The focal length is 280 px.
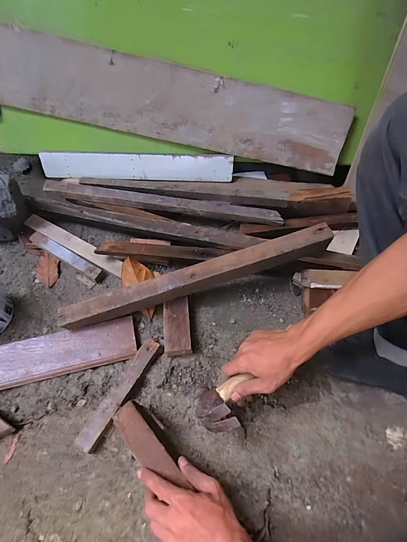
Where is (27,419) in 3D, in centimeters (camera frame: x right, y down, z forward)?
(-31.5, 26.5, 50.0)

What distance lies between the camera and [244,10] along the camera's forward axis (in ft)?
2.031

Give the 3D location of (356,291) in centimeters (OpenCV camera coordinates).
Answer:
(18.7, 2.5, 34.1)

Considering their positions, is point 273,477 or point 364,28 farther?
point 364,28

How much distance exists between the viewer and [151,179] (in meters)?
0.754

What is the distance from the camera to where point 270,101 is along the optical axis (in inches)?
27.43

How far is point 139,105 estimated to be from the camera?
2.262 feet

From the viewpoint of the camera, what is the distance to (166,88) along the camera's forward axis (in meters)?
0.681

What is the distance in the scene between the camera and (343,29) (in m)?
0.747

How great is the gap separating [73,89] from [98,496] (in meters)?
0.834

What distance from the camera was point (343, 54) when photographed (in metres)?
0.806

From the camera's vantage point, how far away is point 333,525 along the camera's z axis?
433mm

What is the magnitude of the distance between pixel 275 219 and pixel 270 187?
4.53 inches

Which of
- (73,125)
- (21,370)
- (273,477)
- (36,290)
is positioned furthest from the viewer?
(73,125)

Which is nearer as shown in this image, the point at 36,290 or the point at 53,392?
the point at 53,392

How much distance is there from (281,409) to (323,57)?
3.106 feet

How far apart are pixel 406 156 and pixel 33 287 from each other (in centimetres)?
70.6

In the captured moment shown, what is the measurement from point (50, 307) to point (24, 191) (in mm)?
414

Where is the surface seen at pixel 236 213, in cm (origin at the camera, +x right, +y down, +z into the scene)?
(8.1, -14.2, 68.5)

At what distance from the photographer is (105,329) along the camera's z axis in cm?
57.1

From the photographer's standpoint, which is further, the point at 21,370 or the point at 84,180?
the point at 84,180

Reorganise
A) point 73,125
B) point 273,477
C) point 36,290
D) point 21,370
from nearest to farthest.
1. point 273,477
2. point 21,370
3. point 36,290
4. point 73,125

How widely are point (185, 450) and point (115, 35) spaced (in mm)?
968
